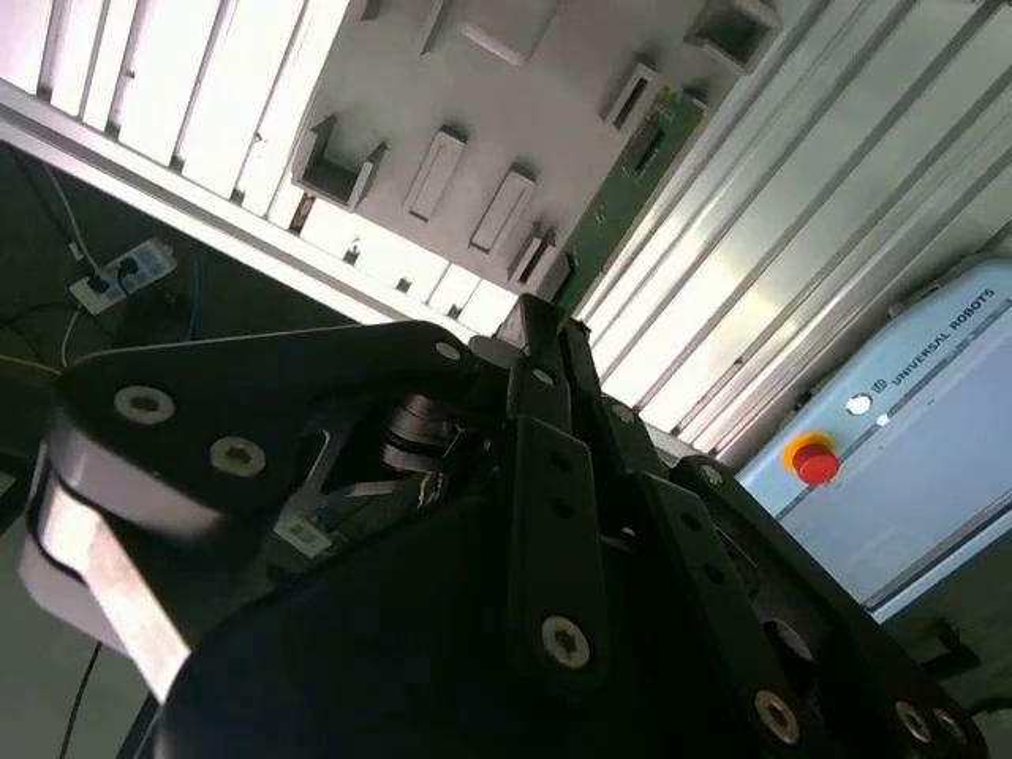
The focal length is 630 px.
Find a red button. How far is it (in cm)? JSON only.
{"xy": [815, 460], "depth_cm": 43.3}
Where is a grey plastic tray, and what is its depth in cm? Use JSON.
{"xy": [473, 95], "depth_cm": 35.9}
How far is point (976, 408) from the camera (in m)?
0.443
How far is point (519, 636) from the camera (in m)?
0.062
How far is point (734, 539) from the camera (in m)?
0.110
